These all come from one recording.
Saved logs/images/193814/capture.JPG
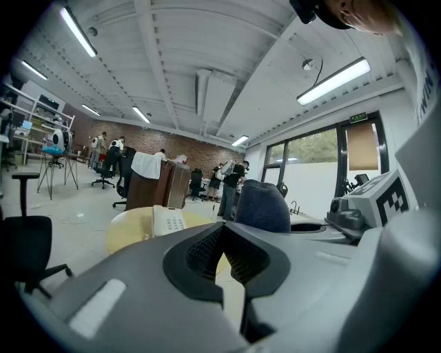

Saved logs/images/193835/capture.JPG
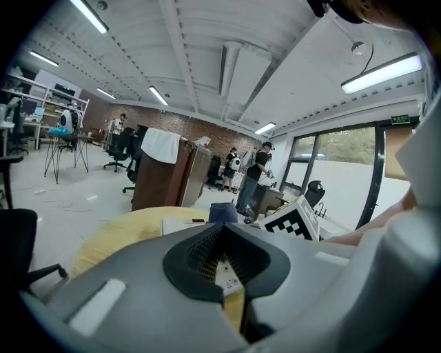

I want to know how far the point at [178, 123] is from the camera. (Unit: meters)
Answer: 3.92 metres
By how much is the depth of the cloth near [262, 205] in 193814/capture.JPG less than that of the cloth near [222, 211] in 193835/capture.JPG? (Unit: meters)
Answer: 0.11 metres
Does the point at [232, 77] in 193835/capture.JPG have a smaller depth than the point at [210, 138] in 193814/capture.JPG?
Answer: Yes
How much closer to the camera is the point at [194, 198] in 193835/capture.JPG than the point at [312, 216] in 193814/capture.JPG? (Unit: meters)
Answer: 0.27 metres
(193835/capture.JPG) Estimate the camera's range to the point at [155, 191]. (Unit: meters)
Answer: 0.80 metres
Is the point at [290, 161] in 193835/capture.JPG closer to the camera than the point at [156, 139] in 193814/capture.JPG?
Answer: Yes
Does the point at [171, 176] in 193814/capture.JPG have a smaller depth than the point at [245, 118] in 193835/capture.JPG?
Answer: Yes
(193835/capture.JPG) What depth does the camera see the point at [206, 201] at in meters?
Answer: 2.31 metres
